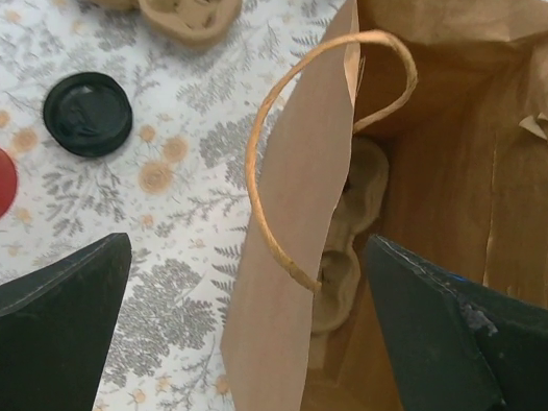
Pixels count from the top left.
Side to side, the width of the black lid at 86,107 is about 96 mm.
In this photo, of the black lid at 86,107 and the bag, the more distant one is the black lid.
